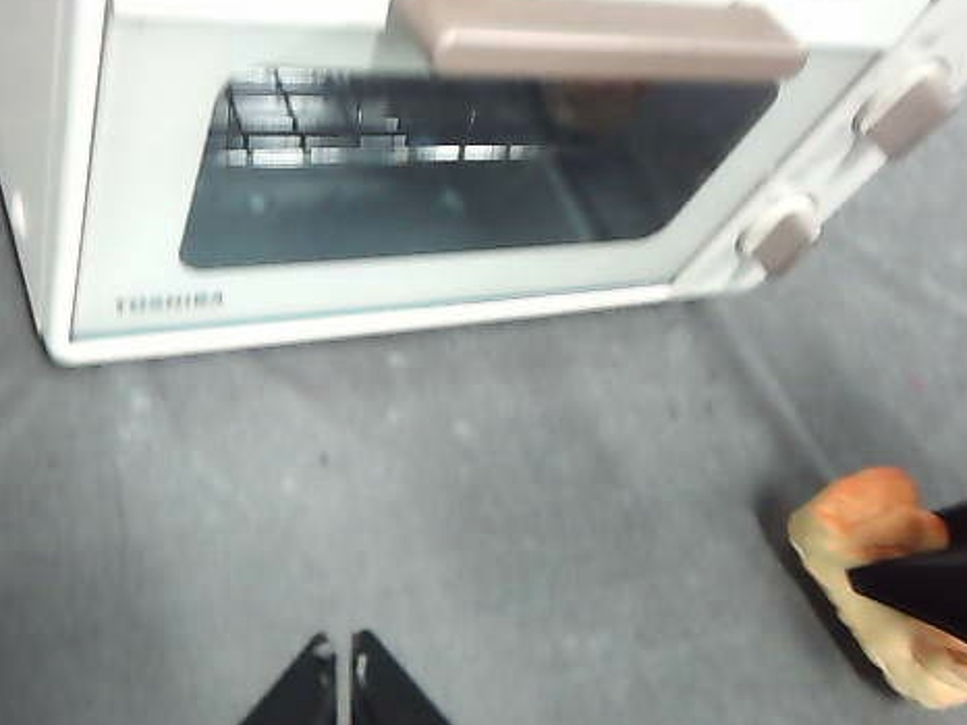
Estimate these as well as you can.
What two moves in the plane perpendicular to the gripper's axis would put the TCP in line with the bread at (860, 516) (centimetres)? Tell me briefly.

Go 21.9 centimetres right and 10.2 centimetres down.

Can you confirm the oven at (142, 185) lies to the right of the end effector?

No

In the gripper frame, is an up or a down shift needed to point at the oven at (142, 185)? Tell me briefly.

Go up.

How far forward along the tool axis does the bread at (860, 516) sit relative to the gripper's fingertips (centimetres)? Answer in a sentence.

Along the tool axis, the bread at (860, 516) sits beyond the tool tip by 25.2 centimetres.

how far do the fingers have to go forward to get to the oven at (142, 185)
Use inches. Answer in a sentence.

The axial distance from the jaws to the oven at (142, 185) is 6.9 inches.

